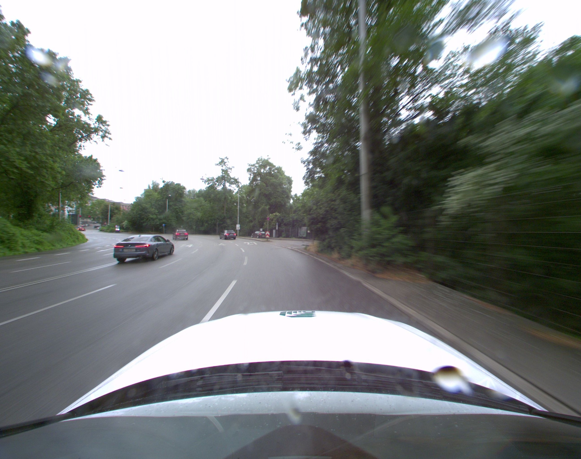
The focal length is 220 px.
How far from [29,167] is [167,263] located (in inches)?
835

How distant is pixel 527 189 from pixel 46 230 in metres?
37.3

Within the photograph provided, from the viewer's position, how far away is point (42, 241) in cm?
2062

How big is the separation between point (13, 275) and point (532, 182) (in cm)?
1614

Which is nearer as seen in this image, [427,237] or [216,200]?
[427,237]

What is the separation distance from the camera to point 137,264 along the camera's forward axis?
34.6ft

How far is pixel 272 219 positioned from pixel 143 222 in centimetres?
5054

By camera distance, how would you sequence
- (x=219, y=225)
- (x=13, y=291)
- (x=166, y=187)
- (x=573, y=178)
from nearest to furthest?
(x=573, y=178) < (x=13, y=291) < (x=219, y=225) < (x=166, y=187)

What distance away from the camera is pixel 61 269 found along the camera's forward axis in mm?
9566

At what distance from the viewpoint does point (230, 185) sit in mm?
62757

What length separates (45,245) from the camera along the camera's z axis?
815 inches

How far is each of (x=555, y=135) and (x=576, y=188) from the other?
119 centimetres

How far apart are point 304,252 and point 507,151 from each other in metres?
10.4

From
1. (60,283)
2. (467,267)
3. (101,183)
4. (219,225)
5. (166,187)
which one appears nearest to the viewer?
(467,267)

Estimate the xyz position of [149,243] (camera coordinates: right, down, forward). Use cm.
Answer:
(-778, 79, 1168)

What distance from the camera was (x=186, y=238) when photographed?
33.8 meters

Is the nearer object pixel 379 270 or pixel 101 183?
pixel 379 270

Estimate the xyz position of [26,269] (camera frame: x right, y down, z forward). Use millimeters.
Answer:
(-12143, 1855, 9861)

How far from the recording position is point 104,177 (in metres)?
29.1

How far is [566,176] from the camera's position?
9.88 ft

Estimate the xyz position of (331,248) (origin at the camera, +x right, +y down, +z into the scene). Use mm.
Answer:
(2031, 1110, 11958)

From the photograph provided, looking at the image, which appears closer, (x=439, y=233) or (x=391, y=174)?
(x=439, y=233)

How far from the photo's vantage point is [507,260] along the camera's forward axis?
14.1 ft
